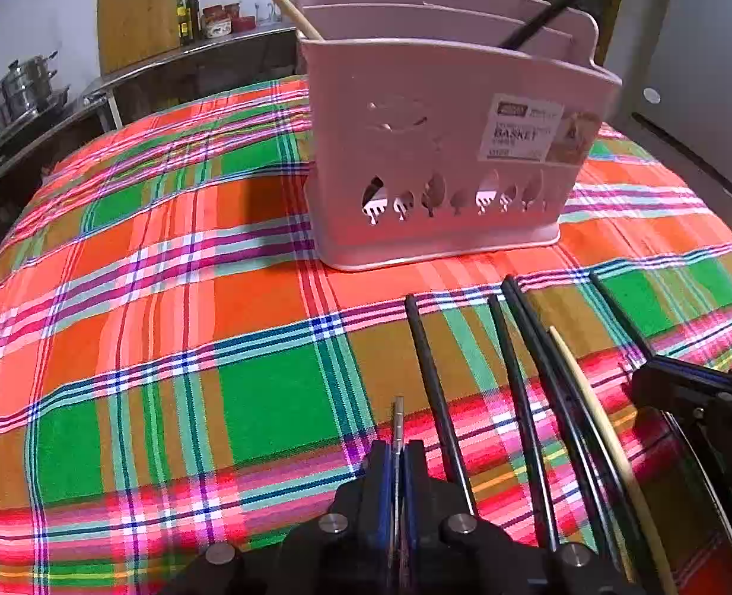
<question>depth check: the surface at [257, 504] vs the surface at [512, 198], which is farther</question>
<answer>the surface at [512, 198]</answer>
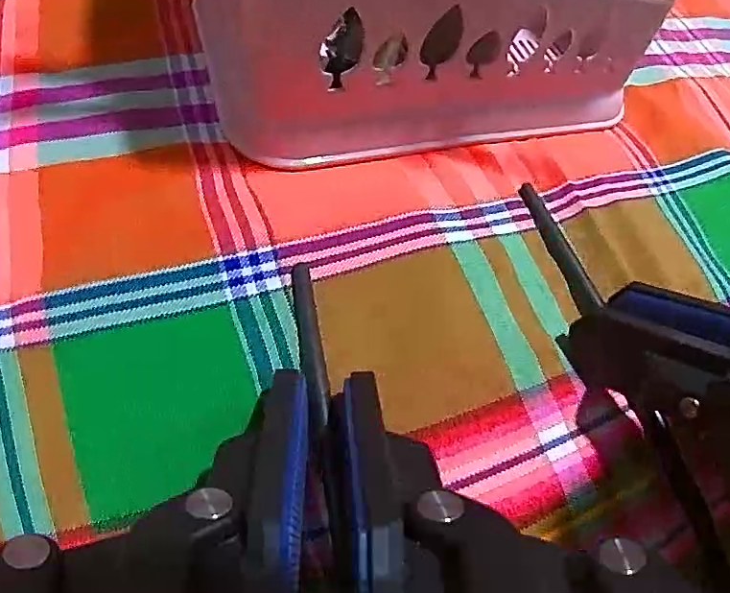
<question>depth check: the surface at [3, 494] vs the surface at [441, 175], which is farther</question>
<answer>the surface at [441, 175]</answer>
